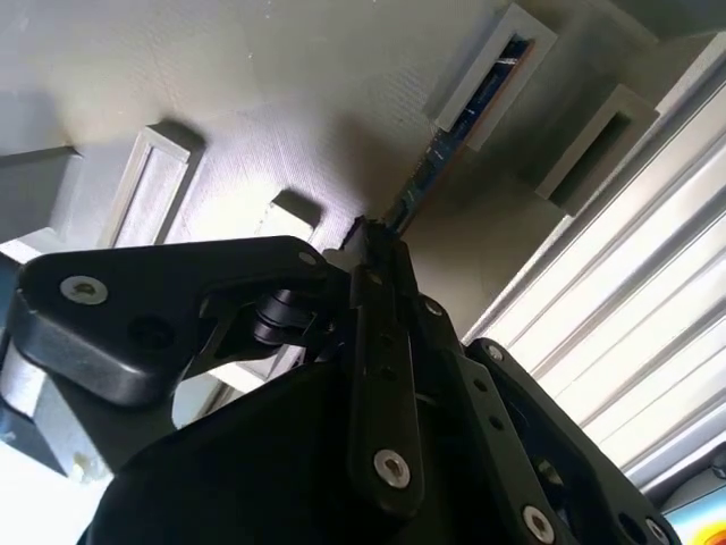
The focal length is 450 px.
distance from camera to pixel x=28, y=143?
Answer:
Maybe 15.8 cm.
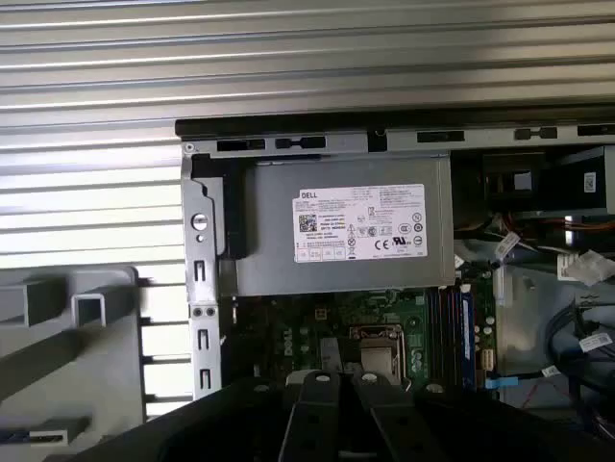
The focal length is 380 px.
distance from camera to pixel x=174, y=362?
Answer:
Maybe 38.2 cm.
